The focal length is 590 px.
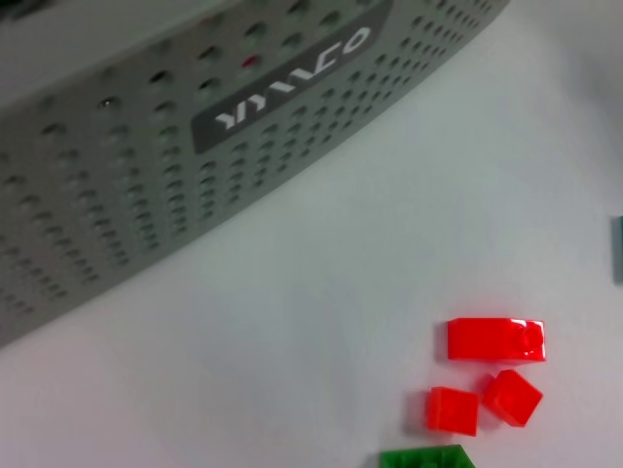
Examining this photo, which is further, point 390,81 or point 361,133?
point 361,133

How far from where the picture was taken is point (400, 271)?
246mm

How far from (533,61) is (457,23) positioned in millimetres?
97

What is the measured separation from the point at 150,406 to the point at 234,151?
0.346ft

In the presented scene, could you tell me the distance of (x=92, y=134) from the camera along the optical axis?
108 mm

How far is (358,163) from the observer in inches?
10.08

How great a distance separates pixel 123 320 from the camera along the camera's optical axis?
0.222 metres

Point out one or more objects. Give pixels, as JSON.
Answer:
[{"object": "green block", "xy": [427, 456]}]

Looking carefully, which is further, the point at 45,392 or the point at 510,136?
the point at 510,136

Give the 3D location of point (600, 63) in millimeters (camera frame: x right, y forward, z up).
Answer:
(144, 294, 86)

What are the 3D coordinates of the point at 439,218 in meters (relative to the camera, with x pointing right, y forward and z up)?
(0.058, 0.256, 0.008)

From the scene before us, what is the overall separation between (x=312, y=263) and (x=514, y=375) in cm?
8.9

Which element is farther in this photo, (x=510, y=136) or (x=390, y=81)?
(x=510, y=136)

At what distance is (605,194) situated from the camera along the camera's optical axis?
0.274 m

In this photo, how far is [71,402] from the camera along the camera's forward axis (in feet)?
0.693

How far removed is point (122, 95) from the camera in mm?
102

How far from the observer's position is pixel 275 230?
241 millimetres

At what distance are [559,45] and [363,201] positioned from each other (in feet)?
0.435
